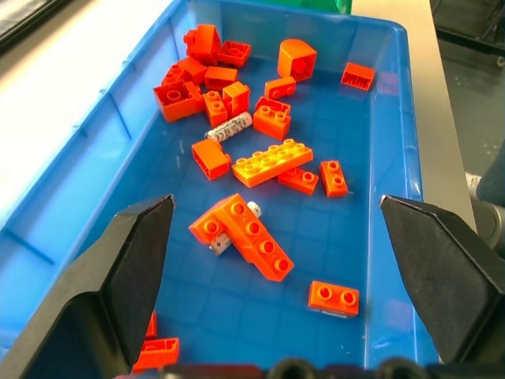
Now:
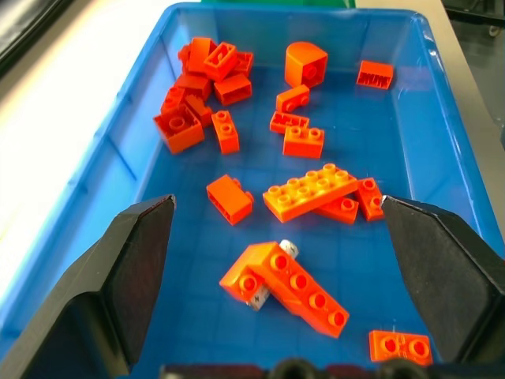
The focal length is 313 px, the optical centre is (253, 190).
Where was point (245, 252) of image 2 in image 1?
[215, 205]
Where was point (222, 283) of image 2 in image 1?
[190, 227]
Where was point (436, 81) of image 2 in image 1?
[401, 83]
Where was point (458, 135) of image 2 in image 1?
[407, 127]
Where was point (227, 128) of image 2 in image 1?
[218, 105]
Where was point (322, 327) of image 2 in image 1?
[268, 271]
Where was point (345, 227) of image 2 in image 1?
[305, 197]
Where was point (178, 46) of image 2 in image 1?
[185, 30]
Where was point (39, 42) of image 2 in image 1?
[61, 13]
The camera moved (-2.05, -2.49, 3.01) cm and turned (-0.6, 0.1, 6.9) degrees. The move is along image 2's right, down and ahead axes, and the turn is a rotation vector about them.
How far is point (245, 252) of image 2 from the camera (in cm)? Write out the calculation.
Same point in image 1: (215, 205)
Lens distortion: small
Corrected for the turn = (215, 205) rotated by (0.6, -0.1, -6.9) degrees = (216, 206)
Shift in y = 206 - 252 = -46 px
Pixels from centre = 206 - 190 = 16 px
Depth = (focal length * move down - pixels from centre * move ahead) / shift = (313 * (-2.49) - 16 * 3.01) / (-46) = (-779.37 - 48.16) / (-46) = -827.53 / (-46) = 18.0 cm
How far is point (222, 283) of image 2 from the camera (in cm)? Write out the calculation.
Same point in image 1: (190, 227)
Lens distortion: small
Corrected for the turn = (190, 227) rotated by (0.6, -0.1, -6.9) degrees = (194, 231)
Shift in y = 231 - 283 = -52 px
Pixels from centre = 231 - 190 = 41 px
Depth = (focal length * move down - pixels from centre * move ahead) / shift = (313 * (-2.49) - 41 * 3.01) / (-52) = (-779.37 - 123.41) / (-52) = -902.78 / (-52) = 17.4 cm
